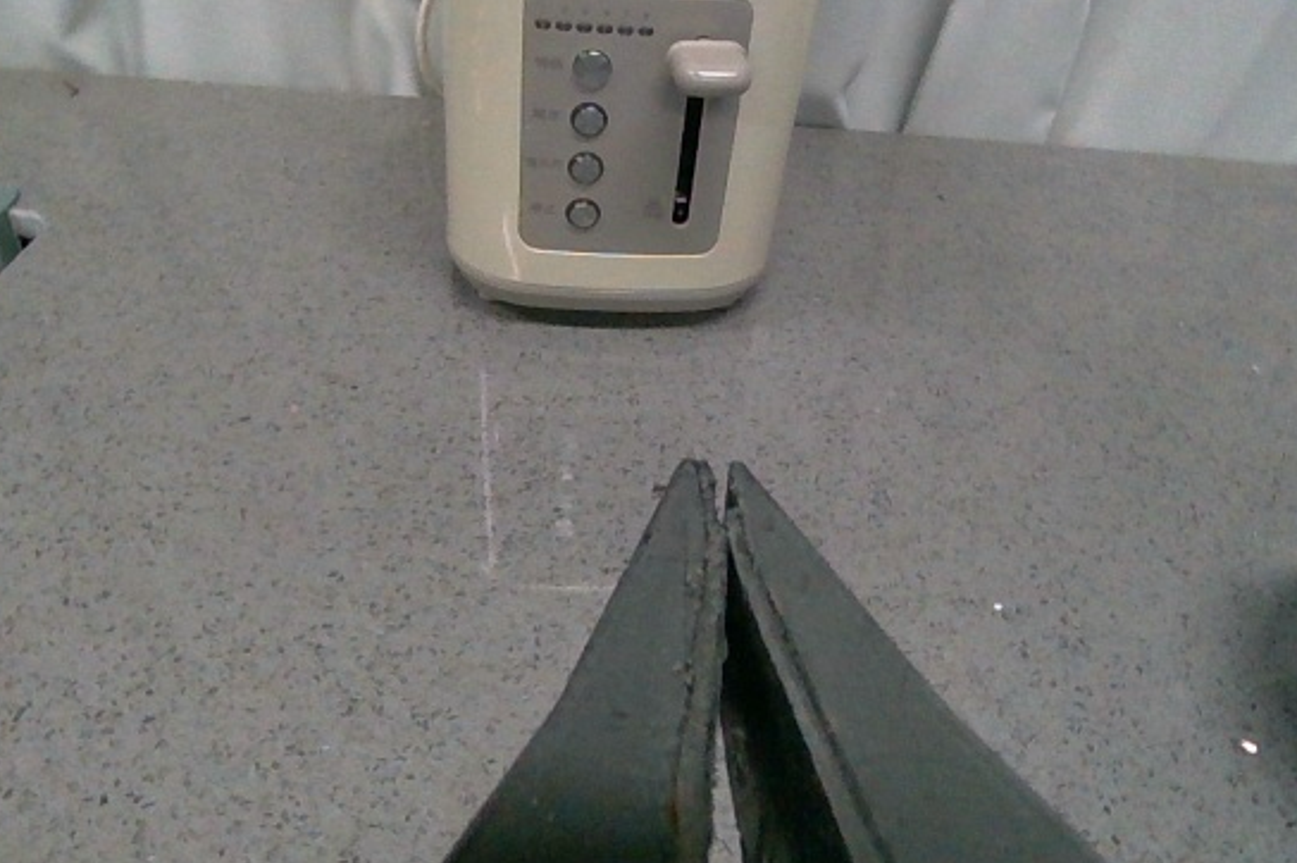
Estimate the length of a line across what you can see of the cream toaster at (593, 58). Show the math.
Actual size ≈ 14.4 cm
Edges: (445, 55), (805, 63)
Size in pixels = √((805 - 445)² + (63 - 55)²) = 360 px
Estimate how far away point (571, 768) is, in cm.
6.1
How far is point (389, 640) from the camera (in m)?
0.299
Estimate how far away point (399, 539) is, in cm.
33.2
